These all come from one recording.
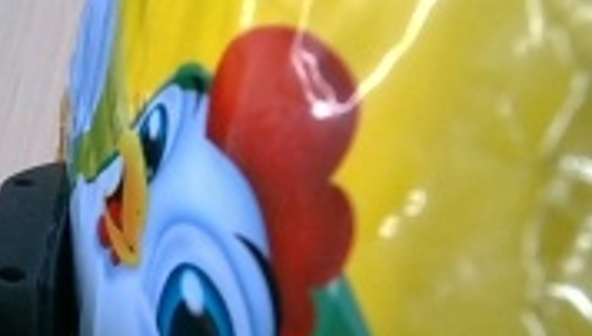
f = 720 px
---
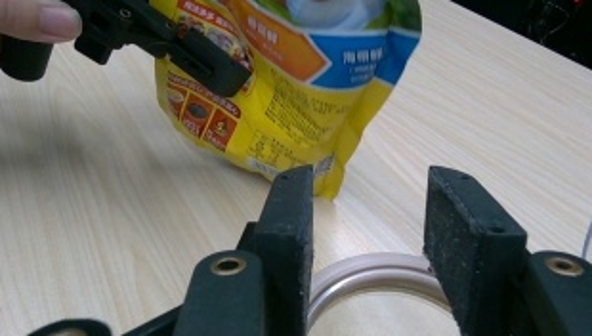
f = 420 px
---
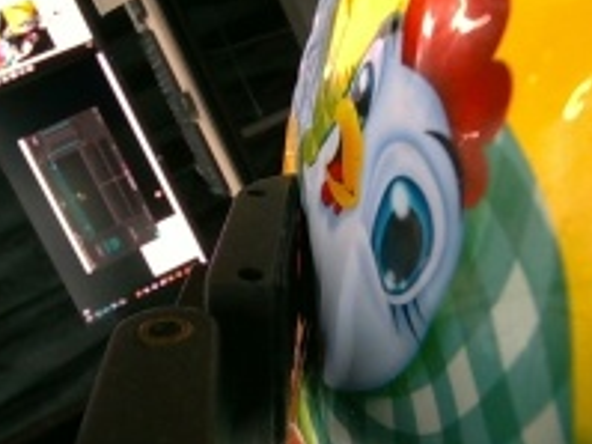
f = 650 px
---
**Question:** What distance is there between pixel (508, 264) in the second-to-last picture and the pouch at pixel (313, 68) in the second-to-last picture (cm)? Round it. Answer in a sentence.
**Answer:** The distance from pixel (508, 264) in the second-to-last picture to the pouch at pixel (313, 68) in the second-to-last picture is 15 centimeters.

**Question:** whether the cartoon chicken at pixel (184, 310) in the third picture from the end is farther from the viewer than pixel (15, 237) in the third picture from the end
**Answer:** nope

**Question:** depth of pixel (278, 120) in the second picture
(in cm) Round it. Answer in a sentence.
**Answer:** The z-distance from the camera to pixel (278, 120) in the second picture is 24 centimeters.

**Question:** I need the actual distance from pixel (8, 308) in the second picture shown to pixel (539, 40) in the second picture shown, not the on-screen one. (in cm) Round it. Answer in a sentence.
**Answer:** Pixel (539, 40) in the second picture shown lies at a distance from pixel (8, 308) in the second picture shown of about 200 centimeters.

